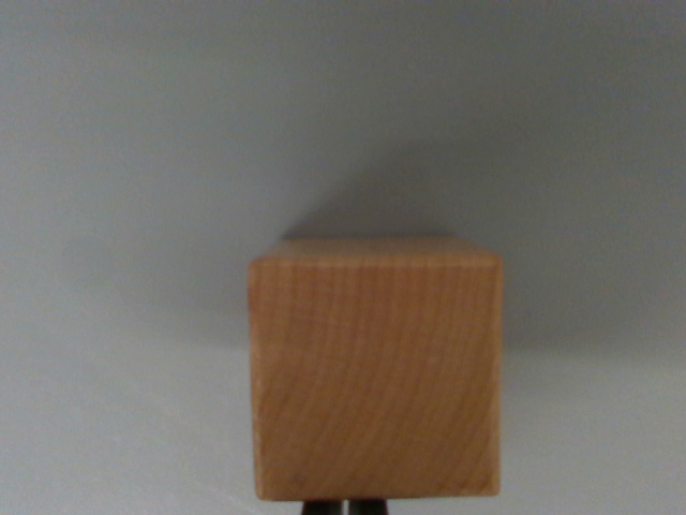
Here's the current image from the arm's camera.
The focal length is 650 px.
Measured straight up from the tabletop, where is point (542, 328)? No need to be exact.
About 0 cm
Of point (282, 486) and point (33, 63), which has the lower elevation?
Point (33, 63)
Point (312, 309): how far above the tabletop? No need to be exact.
About 5 cm
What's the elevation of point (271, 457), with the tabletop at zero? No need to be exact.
About 4 cm
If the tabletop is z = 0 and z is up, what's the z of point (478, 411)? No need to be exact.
About 5 cm
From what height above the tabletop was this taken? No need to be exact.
About 15 cm
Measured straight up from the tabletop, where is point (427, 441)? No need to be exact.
About 5 cm
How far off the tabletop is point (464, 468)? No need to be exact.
About 5 cm
